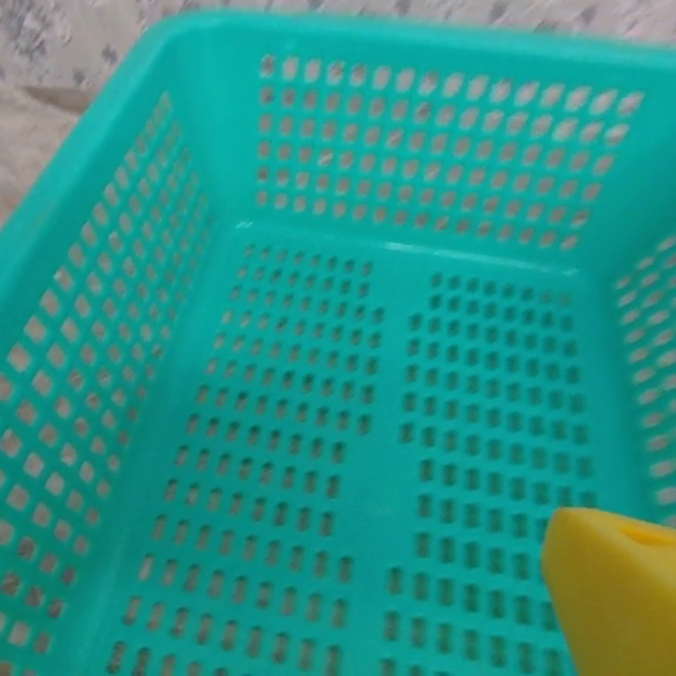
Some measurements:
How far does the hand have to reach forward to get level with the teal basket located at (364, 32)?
21.4 cm
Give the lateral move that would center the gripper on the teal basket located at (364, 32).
right by 4.5 cm
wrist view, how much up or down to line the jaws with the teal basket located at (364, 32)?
up by 7.9 cm
